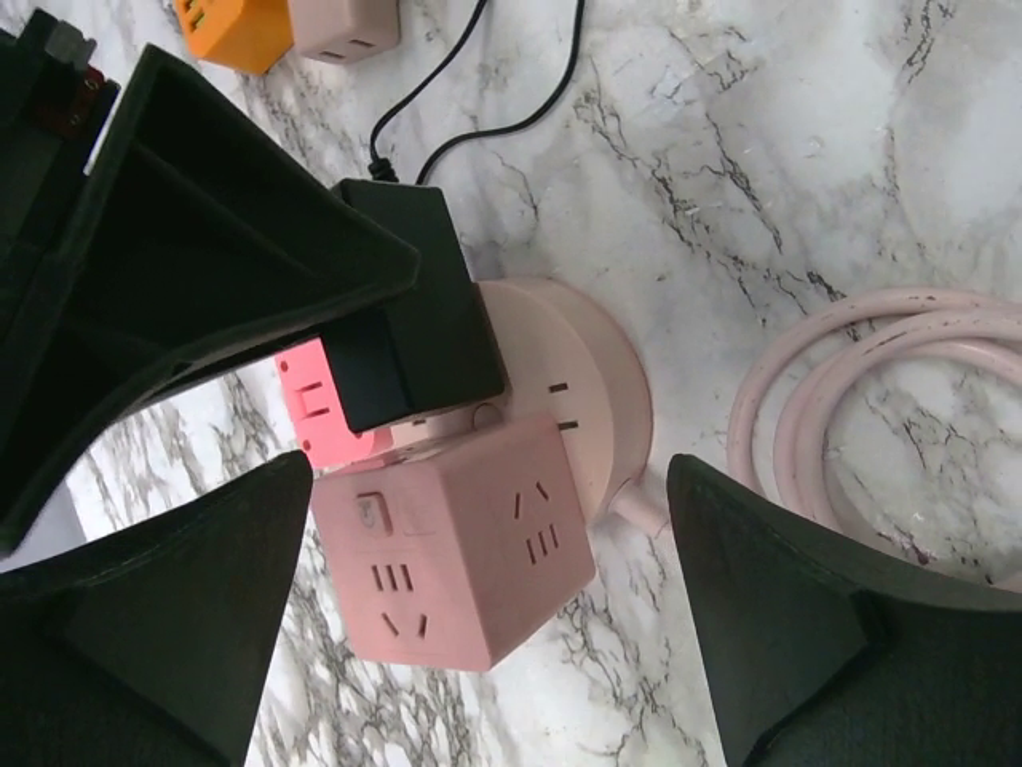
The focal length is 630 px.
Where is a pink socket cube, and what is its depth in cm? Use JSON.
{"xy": [455, 544], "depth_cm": 16.1}
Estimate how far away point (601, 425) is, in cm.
19.6
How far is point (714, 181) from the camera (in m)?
0.192
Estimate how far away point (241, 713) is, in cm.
11.2
